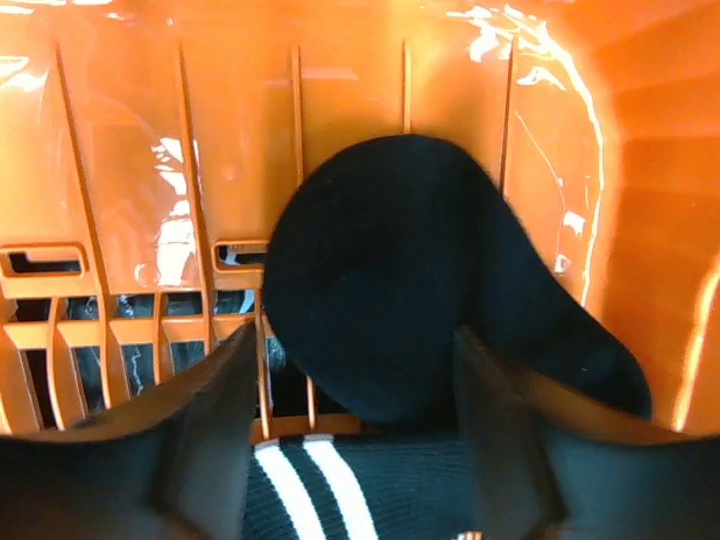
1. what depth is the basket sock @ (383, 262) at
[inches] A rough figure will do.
6 inches
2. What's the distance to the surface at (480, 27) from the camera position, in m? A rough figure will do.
0.14 meters
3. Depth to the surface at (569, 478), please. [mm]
63 millimeters
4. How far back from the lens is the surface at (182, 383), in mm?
96 millimeters
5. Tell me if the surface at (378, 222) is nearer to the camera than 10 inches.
Yep
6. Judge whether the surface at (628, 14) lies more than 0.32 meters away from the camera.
Nope
